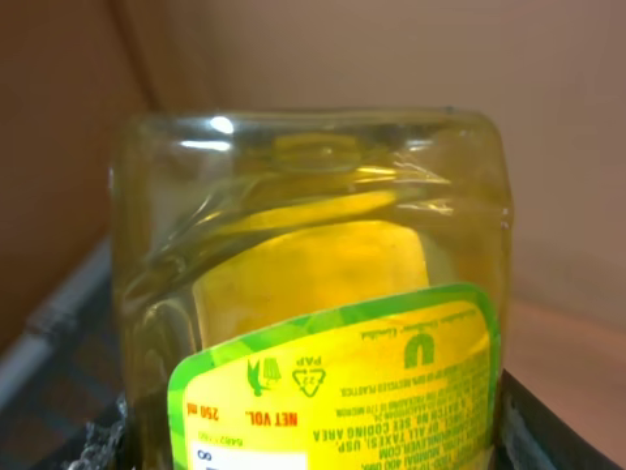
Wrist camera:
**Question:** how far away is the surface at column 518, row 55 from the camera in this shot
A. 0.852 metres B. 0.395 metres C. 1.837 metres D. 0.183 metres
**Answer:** B.

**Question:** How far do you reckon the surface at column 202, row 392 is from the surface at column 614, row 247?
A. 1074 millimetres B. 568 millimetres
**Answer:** B.

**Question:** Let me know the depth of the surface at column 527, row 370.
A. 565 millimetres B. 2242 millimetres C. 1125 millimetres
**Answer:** A.

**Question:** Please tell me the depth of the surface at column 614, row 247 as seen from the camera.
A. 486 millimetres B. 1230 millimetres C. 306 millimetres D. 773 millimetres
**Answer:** A.

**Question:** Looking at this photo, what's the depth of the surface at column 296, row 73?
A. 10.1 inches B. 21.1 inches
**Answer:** B.

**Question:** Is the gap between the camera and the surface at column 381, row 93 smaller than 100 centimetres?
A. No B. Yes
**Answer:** B.

